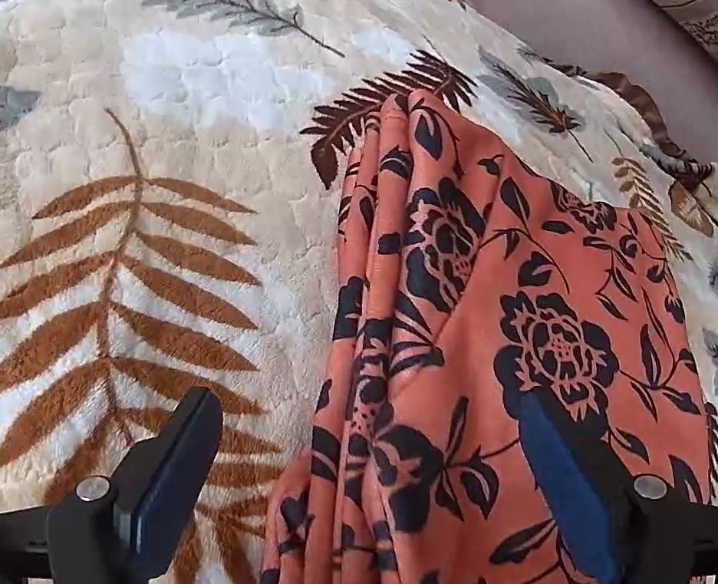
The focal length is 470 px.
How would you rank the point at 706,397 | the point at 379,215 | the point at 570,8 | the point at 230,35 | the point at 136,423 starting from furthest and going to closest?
the point at 570,8
the point at 706,397
the point at 230,35
the point at 379,215
the point at 136,423

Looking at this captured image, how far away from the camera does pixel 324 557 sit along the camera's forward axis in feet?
0.394

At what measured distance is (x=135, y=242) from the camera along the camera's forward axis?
0.517 feet

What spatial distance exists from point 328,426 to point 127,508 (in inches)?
3.30

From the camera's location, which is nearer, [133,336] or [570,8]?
[133,336]

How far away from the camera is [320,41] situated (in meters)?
0.287

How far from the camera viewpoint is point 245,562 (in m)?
0.130

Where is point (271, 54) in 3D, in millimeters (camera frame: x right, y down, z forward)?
(-54, -142, 255)

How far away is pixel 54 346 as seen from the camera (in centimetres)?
12.5

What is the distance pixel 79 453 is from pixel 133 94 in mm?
162

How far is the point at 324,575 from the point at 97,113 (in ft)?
0.655

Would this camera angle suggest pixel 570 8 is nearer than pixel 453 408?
No

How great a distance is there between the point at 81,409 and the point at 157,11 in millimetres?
230

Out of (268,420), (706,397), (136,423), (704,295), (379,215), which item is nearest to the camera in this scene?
(136,423)

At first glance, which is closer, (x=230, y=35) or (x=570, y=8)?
(x=230, y=35)

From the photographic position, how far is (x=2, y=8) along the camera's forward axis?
0.554 ft

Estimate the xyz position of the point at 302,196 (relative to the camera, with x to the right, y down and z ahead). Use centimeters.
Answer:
(-2.7, -4.5, 21.9)

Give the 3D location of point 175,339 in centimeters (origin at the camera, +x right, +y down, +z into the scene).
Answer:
(-6.2, 1.7, 15.1)

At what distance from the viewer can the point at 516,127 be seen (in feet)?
1.185

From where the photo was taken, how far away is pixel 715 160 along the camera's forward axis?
59.7 cm

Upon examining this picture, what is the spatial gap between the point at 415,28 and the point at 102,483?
1.346ft

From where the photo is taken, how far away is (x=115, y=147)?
172mm

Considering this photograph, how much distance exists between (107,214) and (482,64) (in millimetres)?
377
